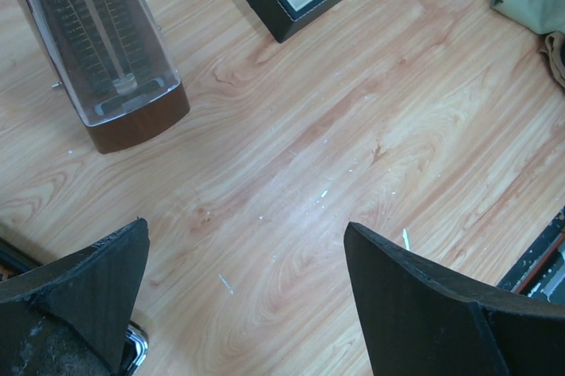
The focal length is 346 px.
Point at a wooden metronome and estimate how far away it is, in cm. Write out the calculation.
Location: (108, 65)
Endpoints: (59, 78), (158, 35)
Size in the image = sqrt((158 - 59)^2 + (78 - 35)^2) = 108 px
Actual size ≈ 6.4 cm
Distance = focal length * actual size / size in the image = 346 * 6.4 / 108 = 20.5 cm
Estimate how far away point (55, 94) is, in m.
0.31
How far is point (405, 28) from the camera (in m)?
0.39
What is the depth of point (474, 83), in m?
0.40
